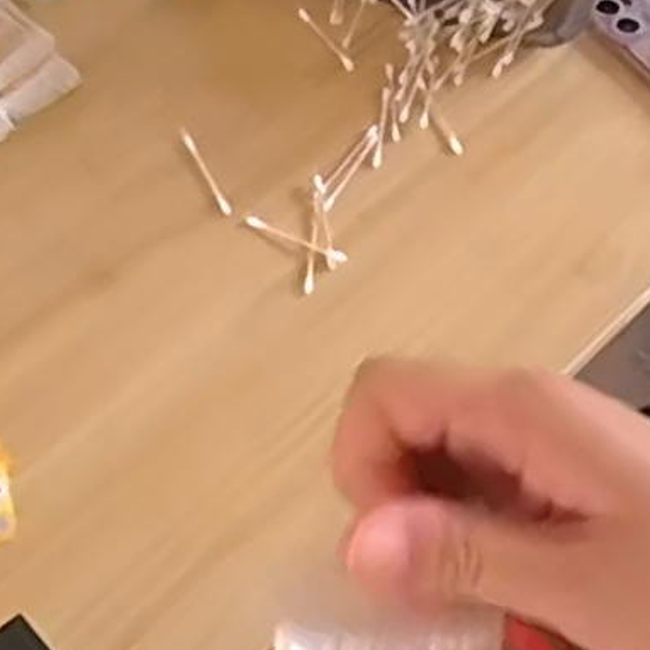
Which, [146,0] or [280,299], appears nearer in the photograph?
[280,299]

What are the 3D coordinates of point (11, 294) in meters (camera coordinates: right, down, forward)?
(-0.193, -0.019, 0.671)

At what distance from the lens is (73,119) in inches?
29.41

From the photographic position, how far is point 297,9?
79.5cm

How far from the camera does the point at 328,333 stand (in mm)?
662

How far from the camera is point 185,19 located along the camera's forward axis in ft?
2.588

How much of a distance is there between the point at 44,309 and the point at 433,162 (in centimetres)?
26.8

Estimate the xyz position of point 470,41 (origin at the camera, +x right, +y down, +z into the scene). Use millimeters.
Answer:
(104, -201, 759)

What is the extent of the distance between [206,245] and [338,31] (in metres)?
0.213

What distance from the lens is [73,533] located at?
0.604 metres

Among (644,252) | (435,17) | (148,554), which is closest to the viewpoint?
(148,554)

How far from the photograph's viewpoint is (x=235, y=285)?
0.670 m

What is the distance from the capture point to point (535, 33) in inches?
29.78

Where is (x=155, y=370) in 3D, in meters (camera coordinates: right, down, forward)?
(-0.100, 0.026, 0.647)

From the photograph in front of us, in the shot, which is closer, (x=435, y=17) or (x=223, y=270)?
(x=223, y=270)

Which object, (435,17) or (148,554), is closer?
(148,554)

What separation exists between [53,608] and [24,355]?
0.147 m

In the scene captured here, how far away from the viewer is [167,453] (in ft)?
2.067

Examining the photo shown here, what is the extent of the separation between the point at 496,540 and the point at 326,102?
528 mm

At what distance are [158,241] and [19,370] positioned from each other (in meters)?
0.118

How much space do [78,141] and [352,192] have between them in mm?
193

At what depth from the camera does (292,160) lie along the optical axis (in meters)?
0.716

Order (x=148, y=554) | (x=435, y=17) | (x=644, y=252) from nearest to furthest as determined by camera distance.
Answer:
(x=148, y=554) → (x=644, y=252) → (x=435, y=17)
